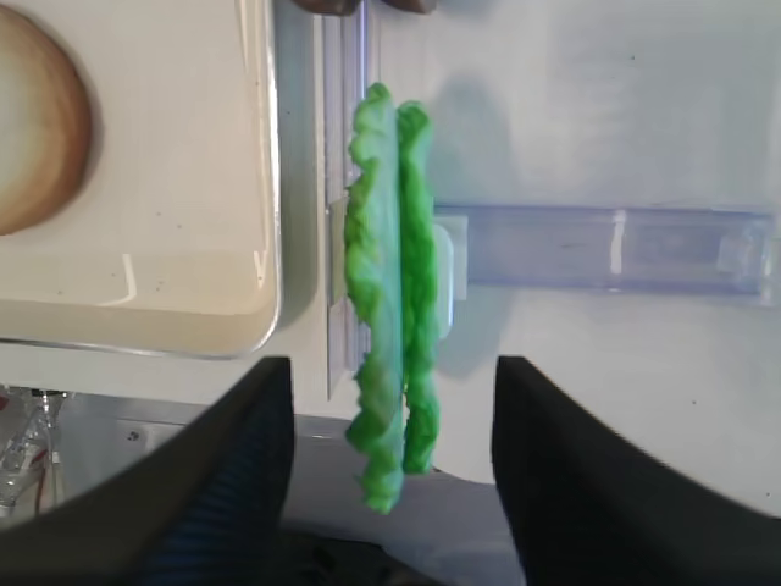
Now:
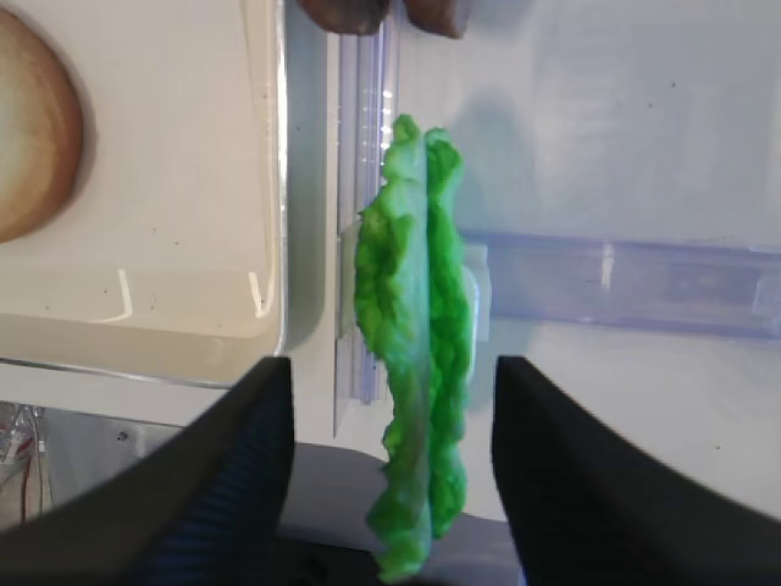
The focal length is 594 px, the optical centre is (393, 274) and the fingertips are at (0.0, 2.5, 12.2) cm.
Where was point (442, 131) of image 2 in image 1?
[418, 103]
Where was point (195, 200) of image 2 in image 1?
[195, 184]
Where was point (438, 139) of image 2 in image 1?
[411, 107]
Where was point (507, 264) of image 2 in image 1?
[485, 233]
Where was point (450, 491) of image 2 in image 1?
[424, 418]
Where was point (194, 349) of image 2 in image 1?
[198, 326]
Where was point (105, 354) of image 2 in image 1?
[113, 332]
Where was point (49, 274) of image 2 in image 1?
[60, 260]
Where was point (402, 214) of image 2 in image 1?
[369, 157]
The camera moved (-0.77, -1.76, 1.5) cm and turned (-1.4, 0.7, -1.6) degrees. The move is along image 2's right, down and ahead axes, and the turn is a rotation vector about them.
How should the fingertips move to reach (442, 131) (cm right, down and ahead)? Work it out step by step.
In image 1: (418, 103)
Lens distortion: small
Without the rotation = (418, 103) rotated by (1.4, -0.7, 1.6) degrees = (416, 88)
Parallax in y = 88 − 131 = -43 px
Pixels from centre = 88 − 274 = -186 px
Depth = (focal length × move down − pixels from centre × move ahead) / parallax = (594 × (-1.76) − (-186) × 1.5) / (-43) = (-1045.44 − (-279)) / (-43) = -766.44 / (-43) = 17.8 cm
Right of the camera = (x − centre x) × depth / focal length = (442 − 393) × 17.8 / 594 = 1.5 cm
Down from the camera = (y − centre y) × depth / focal length = (131 − 274) × 17.8 / 594 = -4.3 cm
From the fingertips = (right, down, depth) − fingertips = (1.5, -4.3, 17.8) − (0.0, 2.5, 12.2) = (1.5, -6.8, 5.6) cm
If I closed now, would that point be between the fingertips? no
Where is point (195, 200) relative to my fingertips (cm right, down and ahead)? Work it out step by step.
In image 1: (195, 184)
Lens distortion: small
Without the rotation = (195, 184) rotated by (1.4, -0.7, 1.6) degrees = (189, 163)
Parallax in y = 163 − 200 = -37 px
Pixels from centre = 163 − 274 = -111 px
Depth = (focal length × move down − pixels from centre × move ahead) / parallax = (594 × (-1.76) − (-111) × 1.5) / (-37) = (-1045.44 − (-166.5)) / (-37) = -878.94 / (-37) = 23.8 cm
Right of the camera = (x − centre x) × depth / focal length = (195 − 393) × 23.8 / 594 = -7.9 cm
Down from the camera = (y − centre y) × depth / focal length = (200 − 274) × 23.8 / 594 = -3.0 cm
From the fingertips = (right, down, depth) − fingertips = (-7.9, -3.0, 23.8) − (0.0, 2.5, 12.2) = (-7.9, -5.5, 11.6) cm
If I closed now, would that point be between the fingertips? no
